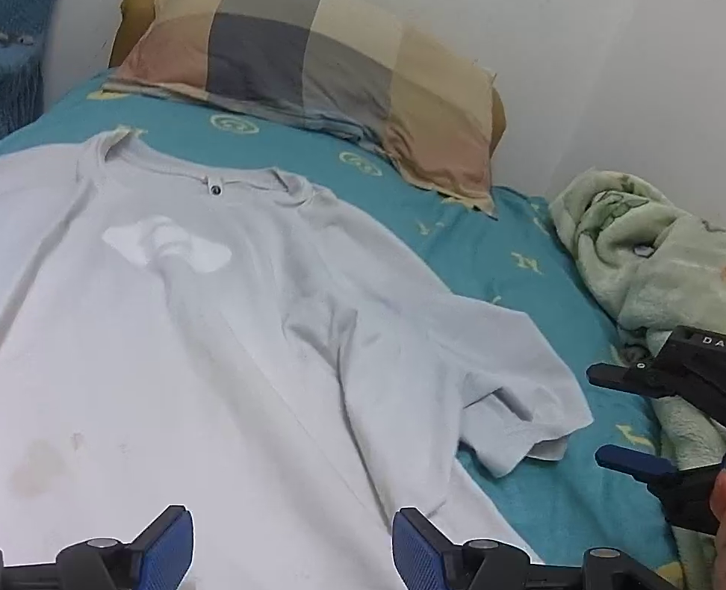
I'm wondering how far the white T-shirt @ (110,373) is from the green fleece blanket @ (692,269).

~0.610 m

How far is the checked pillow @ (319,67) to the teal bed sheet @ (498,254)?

approx 0.459 m

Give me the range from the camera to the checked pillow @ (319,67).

Estimated at 0.941 m.

